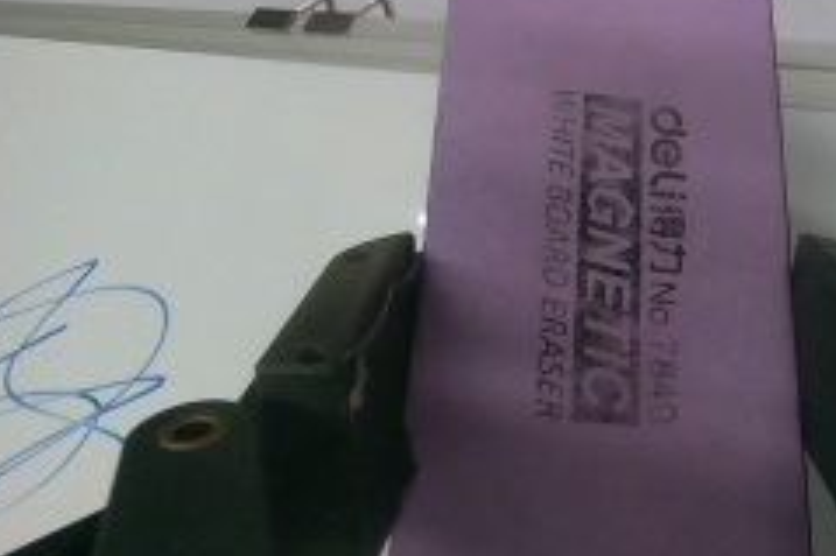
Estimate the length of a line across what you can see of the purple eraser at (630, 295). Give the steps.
Physical size ≈ 4.4 cm
Edge pixels: (424, 295), (788, 295)
Size in pixels = 788 - 424 = 364 px
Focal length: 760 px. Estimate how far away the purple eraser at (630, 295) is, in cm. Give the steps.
Depth = focal length · physical size / size in pixels = 760 · 4.4 / 364 = 9.2 cm
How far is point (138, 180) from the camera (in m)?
0.24
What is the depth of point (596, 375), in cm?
8.9
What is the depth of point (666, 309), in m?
0.09
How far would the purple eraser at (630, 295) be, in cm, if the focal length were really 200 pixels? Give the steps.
Depth = focal length · physical size / size in pixels = 200 · 4.4 / 364 = 2.4 cm
